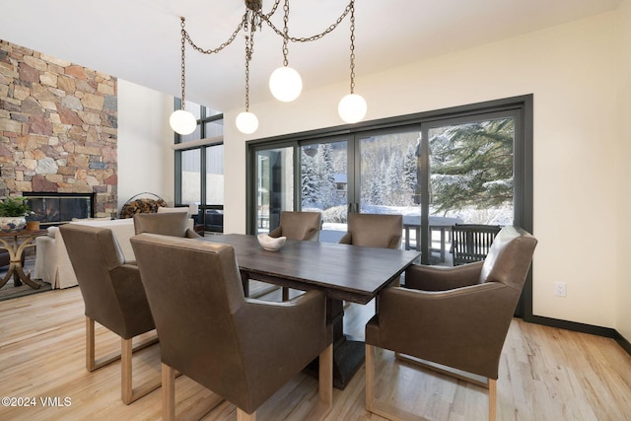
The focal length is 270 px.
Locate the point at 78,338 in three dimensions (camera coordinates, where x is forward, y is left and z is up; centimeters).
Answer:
(216, 188, -102)

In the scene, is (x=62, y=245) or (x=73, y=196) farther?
(x=73, y=196)

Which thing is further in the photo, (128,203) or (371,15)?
(128,203)

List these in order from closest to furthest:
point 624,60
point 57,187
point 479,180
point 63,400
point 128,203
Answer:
point 63,400
point 624,60
point 479,180
point 57,187
point 128,203

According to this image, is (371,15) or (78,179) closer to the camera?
(371,15)

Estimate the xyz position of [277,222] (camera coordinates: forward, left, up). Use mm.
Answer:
(4477, 625, -195)

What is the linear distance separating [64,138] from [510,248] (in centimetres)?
737

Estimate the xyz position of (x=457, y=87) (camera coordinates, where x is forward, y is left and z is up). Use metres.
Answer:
(2.79, -1.46, 1.27)

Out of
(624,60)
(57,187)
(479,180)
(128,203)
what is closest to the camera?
(624,60)

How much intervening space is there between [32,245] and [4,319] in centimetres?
298

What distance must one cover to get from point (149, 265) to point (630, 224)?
3030 mm

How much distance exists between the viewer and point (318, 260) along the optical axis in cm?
173

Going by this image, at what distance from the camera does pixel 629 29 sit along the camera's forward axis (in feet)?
6.45

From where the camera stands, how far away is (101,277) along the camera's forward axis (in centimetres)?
145

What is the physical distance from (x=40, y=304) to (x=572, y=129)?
17.4 ft

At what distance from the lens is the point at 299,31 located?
7.97ft

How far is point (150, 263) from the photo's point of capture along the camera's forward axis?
1020 millimetres

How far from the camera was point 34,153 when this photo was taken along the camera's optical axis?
197 inches

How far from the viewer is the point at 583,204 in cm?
226

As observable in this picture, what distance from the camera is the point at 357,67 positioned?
310cm

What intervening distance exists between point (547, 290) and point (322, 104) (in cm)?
318

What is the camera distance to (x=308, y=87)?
3.68m

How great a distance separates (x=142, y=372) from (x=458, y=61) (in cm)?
378
